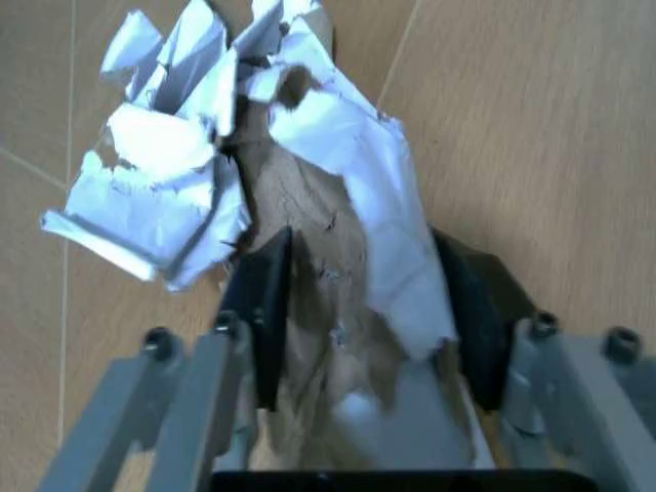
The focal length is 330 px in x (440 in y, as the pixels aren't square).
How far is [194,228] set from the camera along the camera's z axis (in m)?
0.11

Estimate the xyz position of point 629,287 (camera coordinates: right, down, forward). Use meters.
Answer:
(0.116, 0.011, 0.126)

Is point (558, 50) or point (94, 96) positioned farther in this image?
point (94, 96)

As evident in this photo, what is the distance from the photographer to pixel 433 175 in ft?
0.51

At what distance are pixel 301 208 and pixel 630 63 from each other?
0.549 ft

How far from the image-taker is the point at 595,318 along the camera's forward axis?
124 millimetres

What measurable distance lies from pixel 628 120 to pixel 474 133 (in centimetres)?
6.7

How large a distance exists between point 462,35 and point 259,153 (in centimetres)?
12.2

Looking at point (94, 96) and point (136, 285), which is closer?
point (136, 285)

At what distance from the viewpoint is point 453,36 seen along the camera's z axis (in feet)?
0.59

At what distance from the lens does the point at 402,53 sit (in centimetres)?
18.0

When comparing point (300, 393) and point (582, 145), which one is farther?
point (582, 145)

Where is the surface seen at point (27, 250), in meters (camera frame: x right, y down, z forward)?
(-0.164, 0.000, 0.180)

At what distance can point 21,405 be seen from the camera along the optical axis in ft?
0.50

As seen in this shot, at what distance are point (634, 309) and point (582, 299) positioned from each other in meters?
0.02

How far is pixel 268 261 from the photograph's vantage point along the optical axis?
0.11 meters

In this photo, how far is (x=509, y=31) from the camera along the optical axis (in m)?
0.18
